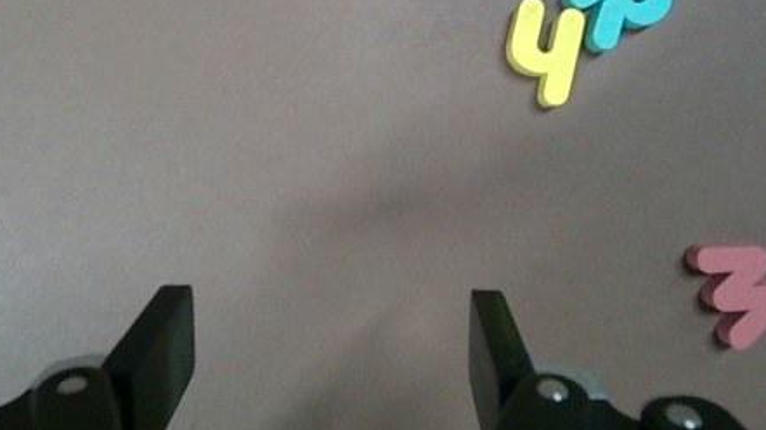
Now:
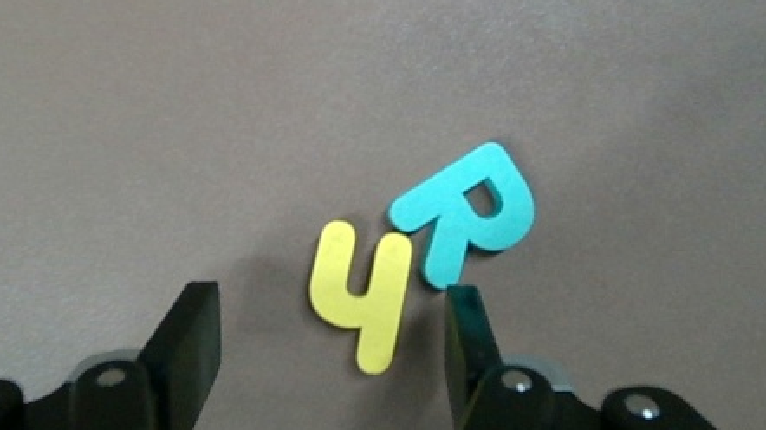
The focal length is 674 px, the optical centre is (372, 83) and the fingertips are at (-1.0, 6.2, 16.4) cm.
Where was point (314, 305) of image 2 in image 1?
[513, 56]
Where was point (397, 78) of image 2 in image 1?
out of view
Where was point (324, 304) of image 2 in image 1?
[520, 55]
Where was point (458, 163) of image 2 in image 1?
out of view
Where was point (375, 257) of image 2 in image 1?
[558, 24]
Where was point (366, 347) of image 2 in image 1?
[550, 87]
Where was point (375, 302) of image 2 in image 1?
[557, 56]
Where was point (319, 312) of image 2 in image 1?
[516, 61]
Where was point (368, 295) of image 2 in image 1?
[552, 51]
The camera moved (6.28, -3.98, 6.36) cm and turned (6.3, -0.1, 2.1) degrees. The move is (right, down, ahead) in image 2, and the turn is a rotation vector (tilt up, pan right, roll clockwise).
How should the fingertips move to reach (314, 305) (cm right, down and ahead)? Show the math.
Match in image 1: (513, 56)
Lens distortion: small
Without the rotation = (513, 56) rotated by (-6.3, 0.1, -2.1) degrees = (515, 125)
Shift in x = 515 - 314 = 201 px
Pixels from centre = 515 - 372 = 143 px
Depth = (focal length * move right - pixels from centre * move ahead) / shift = (674 * 6.28 - 143 * 6.36) / 201 = (4232.72 - 909.48) / 201 = 3323.24 / 201 = 16.5 cm
Right of the camera = (x - centre x) * depth / focal length = (314 - 372) * 16.5 / 674 = -1.4 cm
Down from the camera = (y - centre y) * depth / focal length = (305 - 83) * 16.5 / 674 = 5.4 cm
Offset = (right, down, depth) - fingertips = (-1.4, 5.4, 16.5) - (-1.0, 6.2, 16.4) = (-0.4, -0.8, 0.1) cm
Between the fingers? yes
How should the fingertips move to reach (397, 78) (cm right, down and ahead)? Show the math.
Match in image 1: out of view, so can't triangulate
Depth by eye ≈ 18.1 cm
Right of the camera = (x - centre x) * depth / focal length = (397 - 372) * 18.1 / 674 = 0.7 cm
Down from the camera = (y - centre y) * depth / focal length = (78 - 83) * 18.1 / 674 = -0.1 cm
Offset = (right, down, depth) - fingertips = (0.7, -0.1, 18.1) - (-1.0, 6.2, 16.4) = (1.7, -6.3, 1.7) cm
Between the fingers? no
